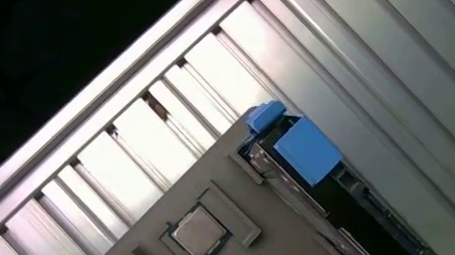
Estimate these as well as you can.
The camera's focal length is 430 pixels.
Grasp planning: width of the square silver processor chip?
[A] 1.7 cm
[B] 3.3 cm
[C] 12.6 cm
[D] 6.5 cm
[B] 3.3 cm
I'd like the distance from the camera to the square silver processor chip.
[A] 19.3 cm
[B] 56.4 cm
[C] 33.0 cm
[C] 33.0 cm
